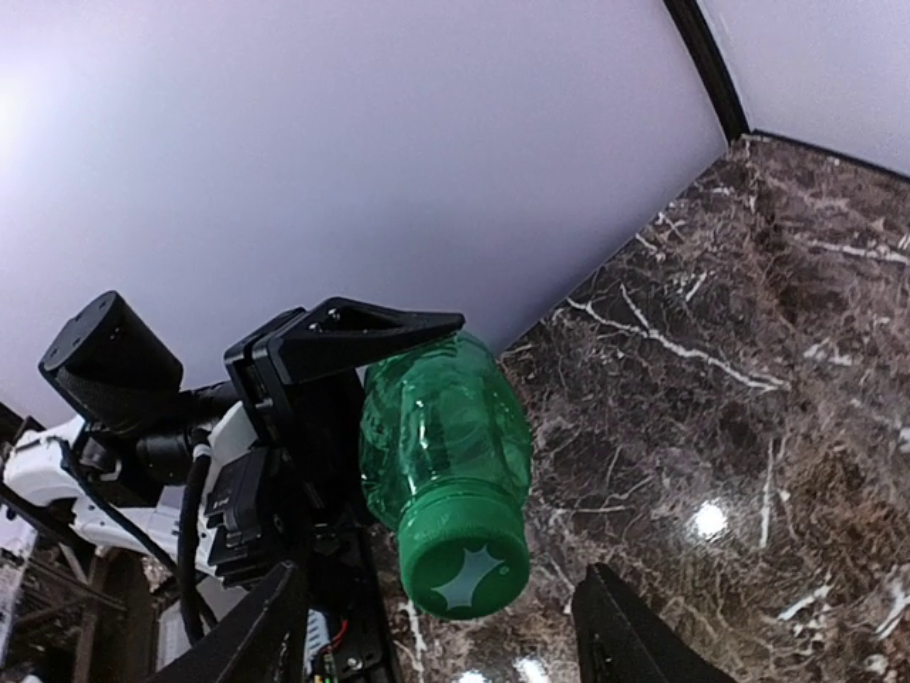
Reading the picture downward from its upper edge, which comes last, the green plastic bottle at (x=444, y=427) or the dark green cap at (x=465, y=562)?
the dark green cap
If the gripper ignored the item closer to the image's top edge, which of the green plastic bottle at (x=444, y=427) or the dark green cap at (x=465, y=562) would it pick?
the dark green cap
